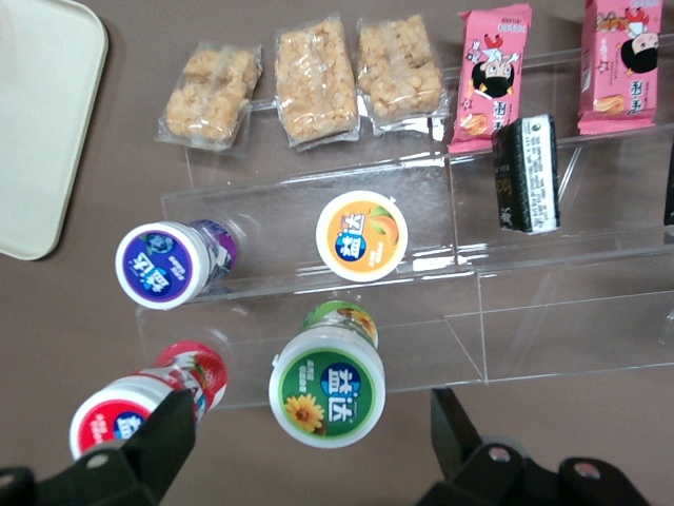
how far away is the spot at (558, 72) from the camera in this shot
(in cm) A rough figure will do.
38 cm.

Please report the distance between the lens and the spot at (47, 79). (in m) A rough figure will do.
0.41 m.

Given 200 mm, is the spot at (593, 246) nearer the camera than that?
No.

